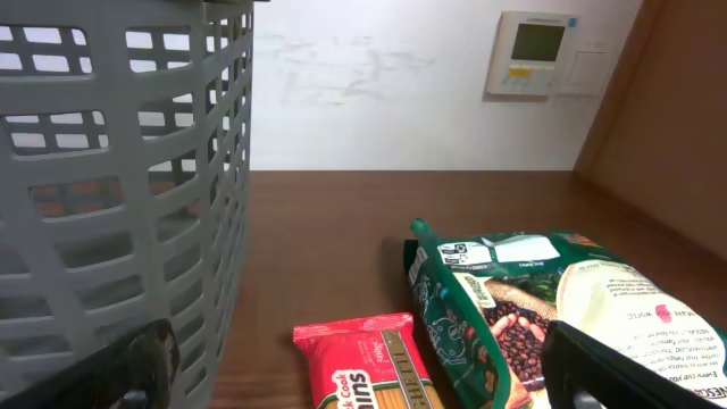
- distance, fingertips to the green bag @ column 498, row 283 (millimetres): 238
